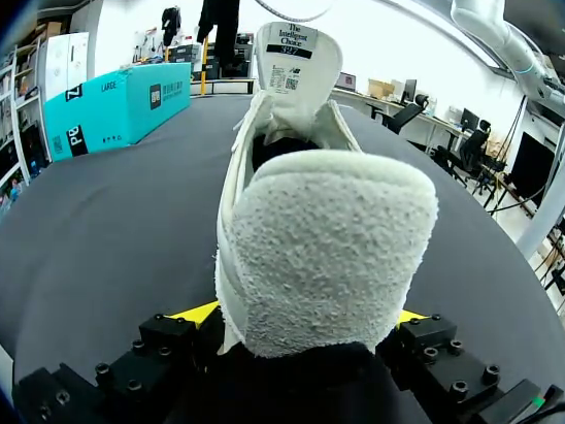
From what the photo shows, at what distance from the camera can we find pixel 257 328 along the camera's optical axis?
62 millimetres

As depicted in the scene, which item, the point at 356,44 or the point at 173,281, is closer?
the point at 173,281

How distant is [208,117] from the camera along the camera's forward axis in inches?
19.47

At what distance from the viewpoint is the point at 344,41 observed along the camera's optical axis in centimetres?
231.3

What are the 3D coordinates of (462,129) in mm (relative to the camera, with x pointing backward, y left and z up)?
(-2756, -3236, 1587)

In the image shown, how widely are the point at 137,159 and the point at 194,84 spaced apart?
2.61 meters

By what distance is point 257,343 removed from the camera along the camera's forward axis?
6.5 cm

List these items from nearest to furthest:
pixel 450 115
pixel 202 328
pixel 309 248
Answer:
pixel 309 248, pixel 202 328, pixel 450 115

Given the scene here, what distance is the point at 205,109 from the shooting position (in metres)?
0.57

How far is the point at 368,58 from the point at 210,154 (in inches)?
132.35

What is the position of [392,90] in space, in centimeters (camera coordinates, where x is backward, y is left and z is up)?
(-246.2, -151.5, 176.6)

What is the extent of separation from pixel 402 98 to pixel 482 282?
339.5 centimetres

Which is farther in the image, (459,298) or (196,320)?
(459,298)

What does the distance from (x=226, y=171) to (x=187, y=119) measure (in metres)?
0.33

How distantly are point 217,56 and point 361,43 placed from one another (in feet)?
6.68

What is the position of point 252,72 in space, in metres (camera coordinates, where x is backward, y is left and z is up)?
(-2.305, 0.409, 1.738)

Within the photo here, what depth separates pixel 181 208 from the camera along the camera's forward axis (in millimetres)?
201

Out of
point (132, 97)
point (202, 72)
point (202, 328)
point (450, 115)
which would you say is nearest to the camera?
point (202, 328)

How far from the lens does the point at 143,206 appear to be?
0.20m

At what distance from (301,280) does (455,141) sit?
13.954ft

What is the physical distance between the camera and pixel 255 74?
245.3 cm

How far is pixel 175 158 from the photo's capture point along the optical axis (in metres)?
0.29

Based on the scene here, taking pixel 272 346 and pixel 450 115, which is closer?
pixel 272 346
